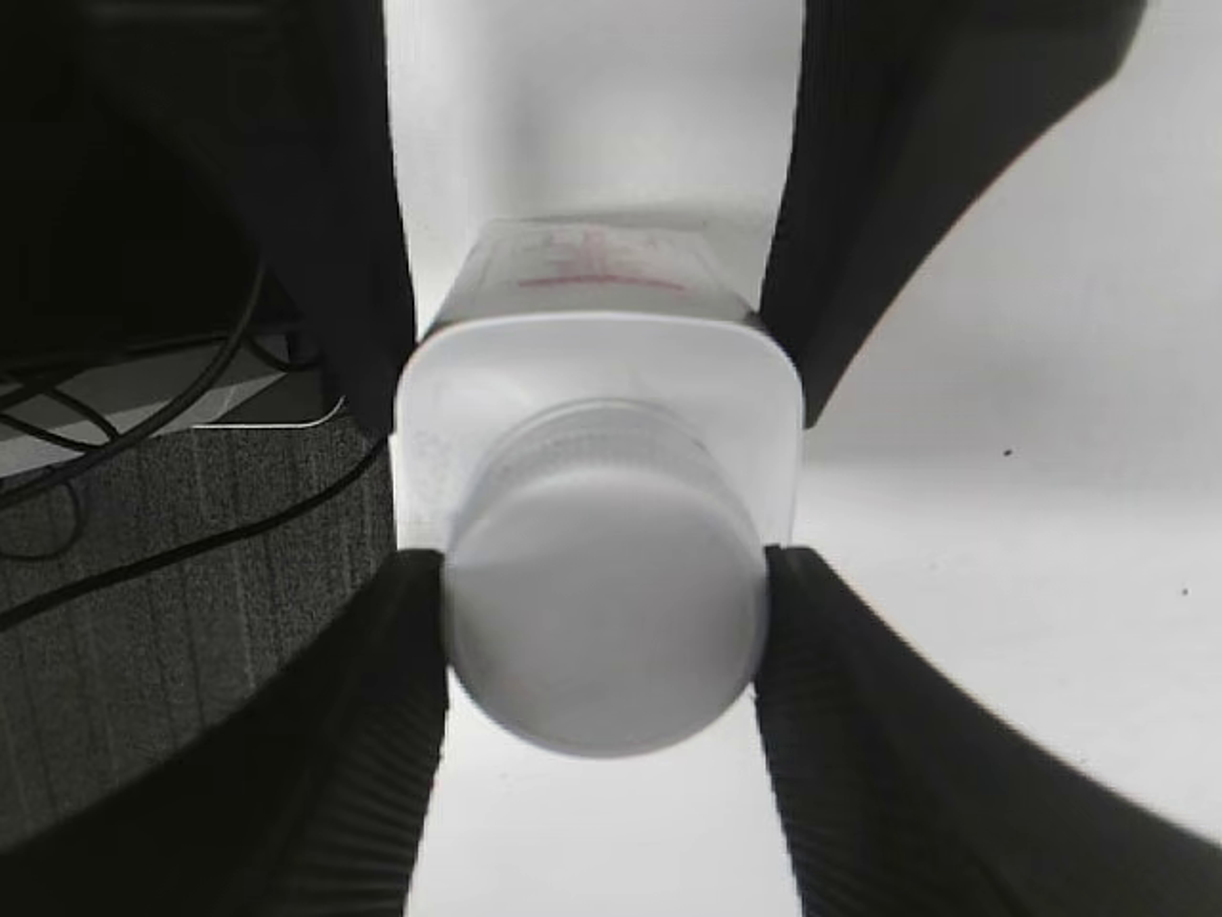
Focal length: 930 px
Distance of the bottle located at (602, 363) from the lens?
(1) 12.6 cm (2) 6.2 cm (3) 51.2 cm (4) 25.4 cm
1
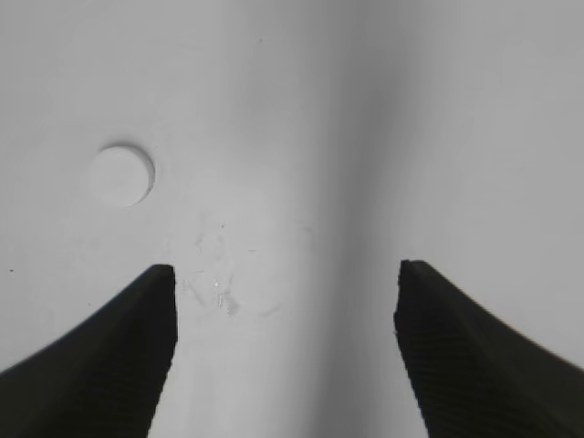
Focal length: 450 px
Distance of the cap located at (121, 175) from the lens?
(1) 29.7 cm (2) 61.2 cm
1
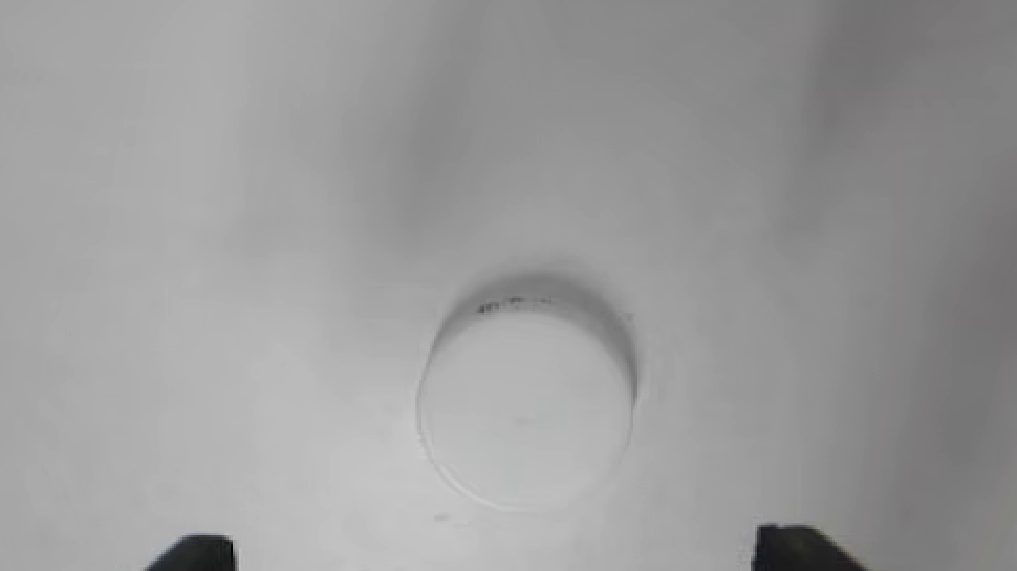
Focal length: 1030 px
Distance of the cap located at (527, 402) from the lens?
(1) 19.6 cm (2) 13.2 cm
1
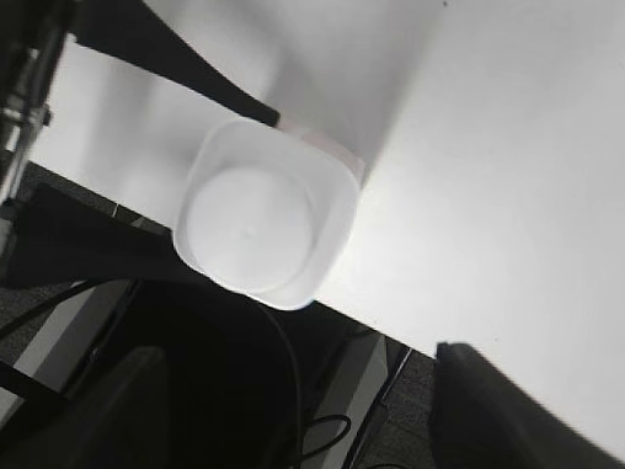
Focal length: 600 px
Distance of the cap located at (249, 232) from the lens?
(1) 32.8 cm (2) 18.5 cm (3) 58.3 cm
2
